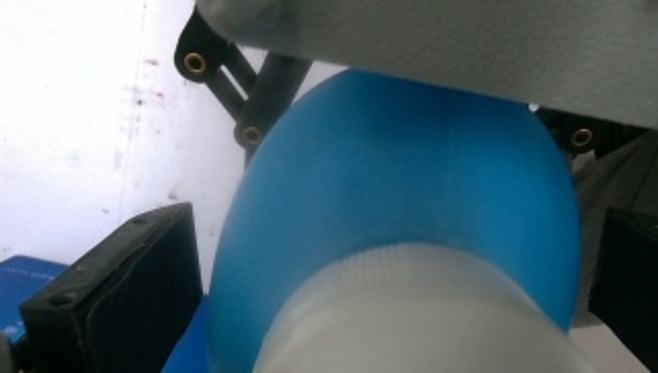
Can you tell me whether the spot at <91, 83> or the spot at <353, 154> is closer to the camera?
the spot at <353, 154>
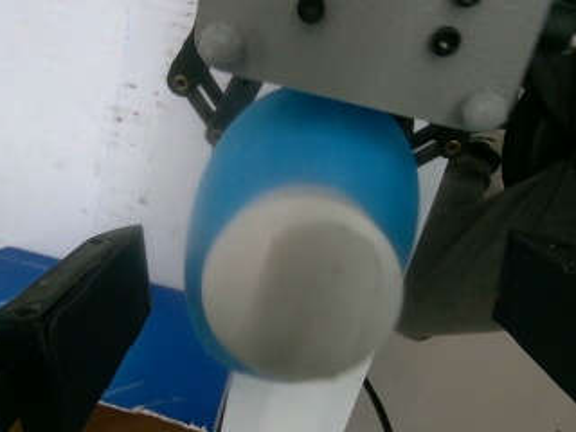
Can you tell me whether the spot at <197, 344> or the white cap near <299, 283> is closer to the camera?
the white cap near <299, 283>
